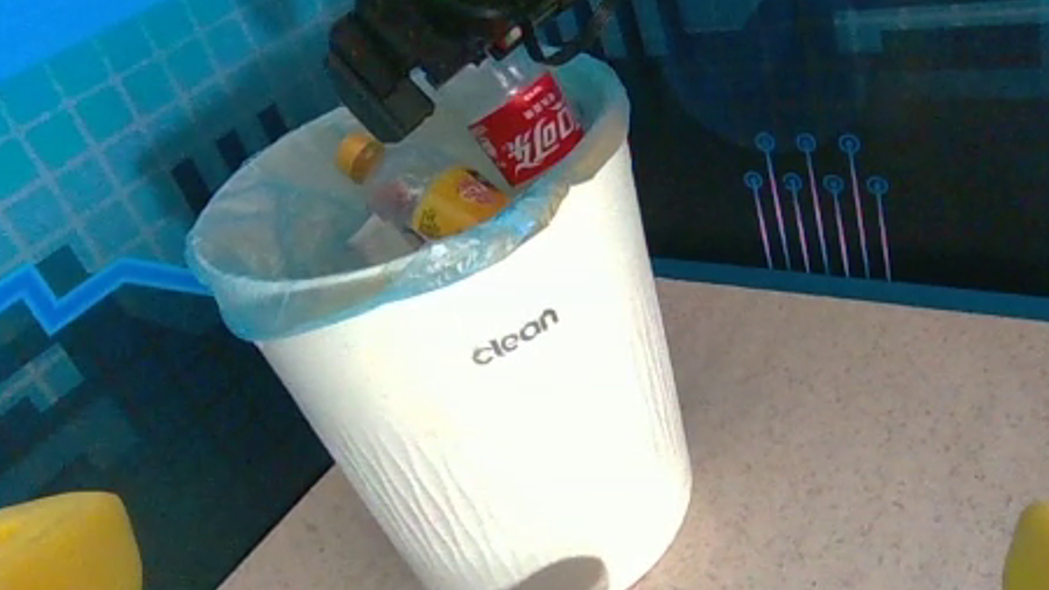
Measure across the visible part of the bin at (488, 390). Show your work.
Real size ~ 22.0 cm
Opposite edges: (294, 398), (661, 319)
Apparent size = sqrt((661 - 294)**2 + (398 - 319)**2) = 375 px
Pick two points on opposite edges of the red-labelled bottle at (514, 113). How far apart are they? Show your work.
Real size ~ 5.8 cm
Opposite edges: (476, 139), (560, 85)
Apparent size = sqrt((560 - 476)**2 + (139 - 85)**2) = 100 px
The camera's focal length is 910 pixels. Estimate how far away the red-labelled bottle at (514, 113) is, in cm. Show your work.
Distance from the camera = focal length * real size / apparent size = 910 * 5.8 / 100 = 52.8 cm
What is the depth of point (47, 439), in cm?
60.0
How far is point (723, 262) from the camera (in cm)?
89.0
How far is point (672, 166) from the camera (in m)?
0.86
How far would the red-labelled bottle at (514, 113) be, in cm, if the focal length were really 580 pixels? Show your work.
Distance from the camera = focal length * real size / apparent size = 580 * 5.8 / 100 = 33.6 cm
